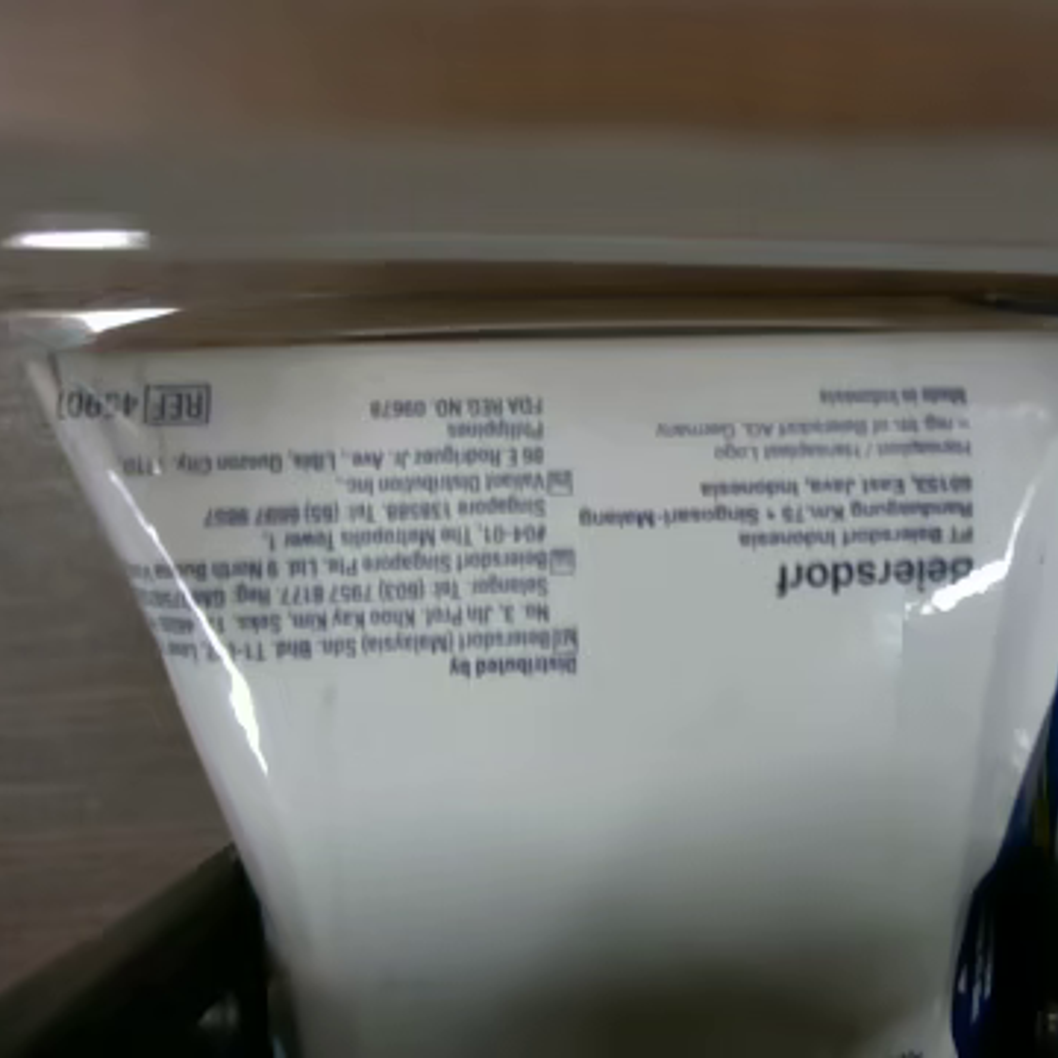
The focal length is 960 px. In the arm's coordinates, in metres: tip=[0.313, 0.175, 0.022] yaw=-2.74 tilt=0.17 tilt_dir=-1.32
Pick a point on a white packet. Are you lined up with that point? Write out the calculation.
White packet: at (603, 601)
Spot straight below the gripper: (656, 875)
Gap right in the picture ≈ -0.004 m
Gap up in the picture ≈ 0.036 m
Picture right, in the arm's axes = (cos(yaw), sin(yaw)) = (cos(-2.74), sin(-2.74)) = (-0.920, -0.391)
Picture up, in the arm's axes = (-sin(yaw), cos(yaw)) = (0.391, -0.920)
Move = gap right × picture right + gap up × picture up = -0.004 × (-0.920, -0.391) + 0.036 × (0.391, -0.920) = (0.018, -0.032) m
New position = tip + move = (0.313, 0.175) + (0.018, -0.032) = (0.331, 0.143) m
Length of the move = √(0.018² + (-0.032)²) = 0.037 m
Lined up (within 0.02 m)? 0.037 ≥ 0.02, so no
